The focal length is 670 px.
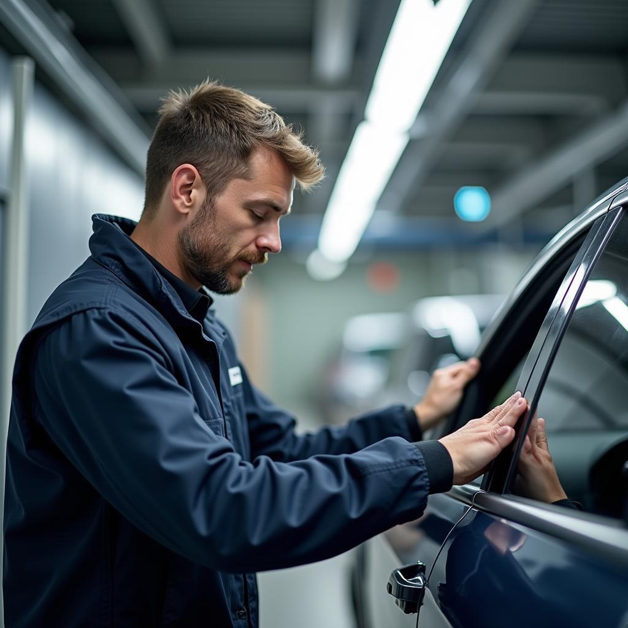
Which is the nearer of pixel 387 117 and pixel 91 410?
pixel 91 410

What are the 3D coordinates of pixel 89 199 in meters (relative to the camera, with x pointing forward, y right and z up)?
(3.60, -1.21, 0.62)

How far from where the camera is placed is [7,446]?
128 cm

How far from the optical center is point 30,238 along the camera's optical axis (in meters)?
2.87

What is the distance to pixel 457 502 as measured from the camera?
1.42 meters

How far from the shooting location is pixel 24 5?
243 centimetres

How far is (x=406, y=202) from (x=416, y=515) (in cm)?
908

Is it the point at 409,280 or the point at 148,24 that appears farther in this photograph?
the point at 409,280

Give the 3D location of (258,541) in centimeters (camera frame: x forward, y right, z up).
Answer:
(105, -9, -36)

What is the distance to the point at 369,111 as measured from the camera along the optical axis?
4.02 meters

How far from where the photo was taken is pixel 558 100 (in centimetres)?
528

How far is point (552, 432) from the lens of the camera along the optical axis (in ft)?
7.43

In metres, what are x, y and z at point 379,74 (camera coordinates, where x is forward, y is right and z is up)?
(3.44, 0.34, 1.24)

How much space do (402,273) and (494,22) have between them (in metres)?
12.3

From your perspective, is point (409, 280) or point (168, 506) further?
point (409, 280)

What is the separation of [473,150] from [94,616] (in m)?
7.23

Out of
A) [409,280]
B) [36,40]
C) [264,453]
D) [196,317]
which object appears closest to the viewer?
[196,317]

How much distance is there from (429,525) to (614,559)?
68cm

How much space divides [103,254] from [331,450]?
88cm

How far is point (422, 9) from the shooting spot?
2.76m

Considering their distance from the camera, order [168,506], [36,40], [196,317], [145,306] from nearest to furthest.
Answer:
[168,506] → [145,306] → [196,317] → [36,40]

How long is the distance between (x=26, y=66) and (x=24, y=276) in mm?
851

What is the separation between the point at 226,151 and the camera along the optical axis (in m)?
1.47
